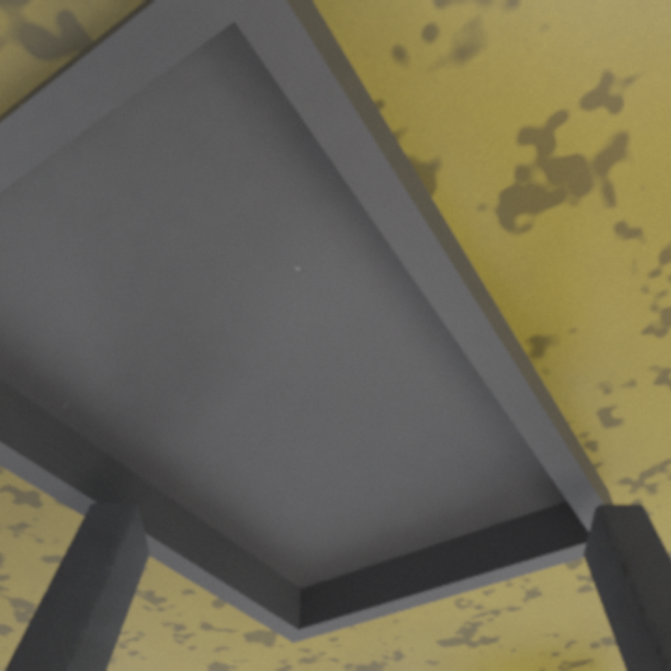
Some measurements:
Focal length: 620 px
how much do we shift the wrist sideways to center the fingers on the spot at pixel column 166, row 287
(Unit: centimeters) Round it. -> The arm's lateral step to align the jaws with the spot at pixel column 166, row 287 is 3 centimeters left.
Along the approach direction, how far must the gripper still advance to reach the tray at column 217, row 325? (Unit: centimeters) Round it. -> Depth-wise, along the approach, the tray at column 217, row 325 lies in front of the fingers by 1 centimeter.
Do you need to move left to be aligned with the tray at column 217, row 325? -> Yes.
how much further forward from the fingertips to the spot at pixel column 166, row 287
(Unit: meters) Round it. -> Along the gripper's pointing direction, the spot at pixel column 166, row 287 lies ahead of the fingertips by 0.01 meters.
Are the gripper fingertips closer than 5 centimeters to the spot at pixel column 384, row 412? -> Yes.
